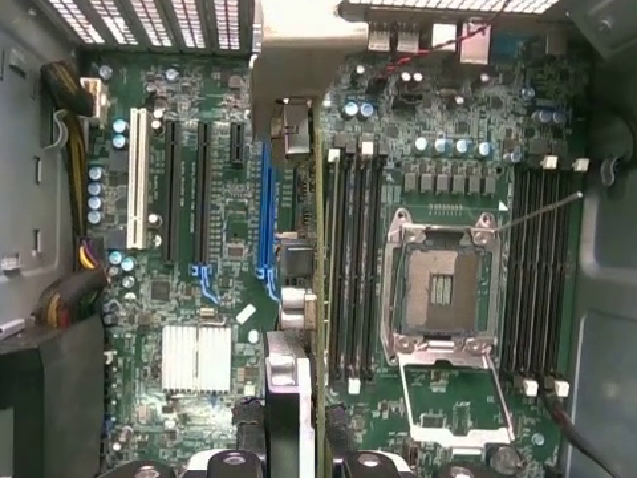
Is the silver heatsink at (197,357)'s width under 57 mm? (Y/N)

Y

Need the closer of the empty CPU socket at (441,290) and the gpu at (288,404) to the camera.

the gpu

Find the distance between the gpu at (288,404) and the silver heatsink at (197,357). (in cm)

roughly 21.5 cm

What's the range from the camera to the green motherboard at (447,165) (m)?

roughly 0.337 m

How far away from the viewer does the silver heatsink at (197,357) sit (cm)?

roughly 33.8 cm

